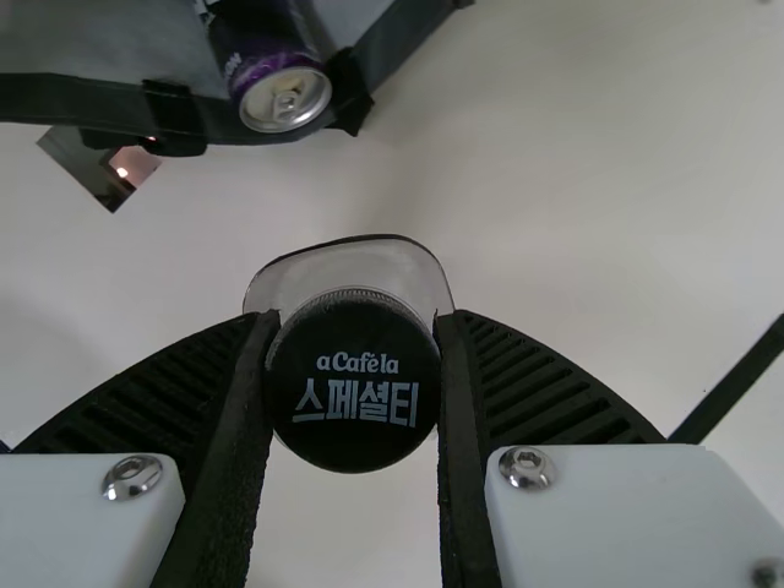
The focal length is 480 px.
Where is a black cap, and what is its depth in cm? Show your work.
Location: (352, 385)
Edge pixels: (352, 289), (352, 472)
Size in the image = 472 − 289 = 183 px
Real size ≈ 3.8 cm
Depth = focal length × real size ÷ size in the image = 480 × 3.8 ÷ 183 = 10.0 cm
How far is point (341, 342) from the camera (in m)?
0.096
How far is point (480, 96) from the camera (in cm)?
32.8
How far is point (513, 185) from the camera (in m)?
0.329
